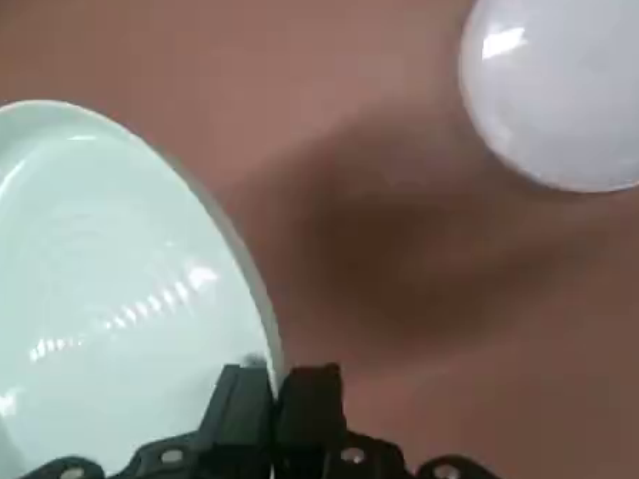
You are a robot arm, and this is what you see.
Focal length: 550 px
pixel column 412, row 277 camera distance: 44.8 cm
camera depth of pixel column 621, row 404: 42.6 cm
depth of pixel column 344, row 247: 45.8 cm
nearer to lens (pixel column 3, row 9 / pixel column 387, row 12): Pixel column 387, row 12
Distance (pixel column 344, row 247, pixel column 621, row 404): 24.5 cm
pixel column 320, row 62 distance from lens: 43.2 cm
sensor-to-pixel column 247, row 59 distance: 44.7 cm
